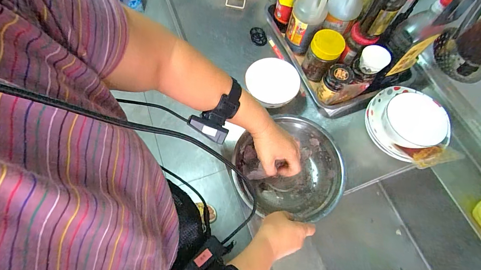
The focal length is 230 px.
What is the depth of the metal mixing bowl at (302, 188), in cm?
52.3
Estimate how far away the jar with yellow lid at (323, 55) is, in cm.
60.6
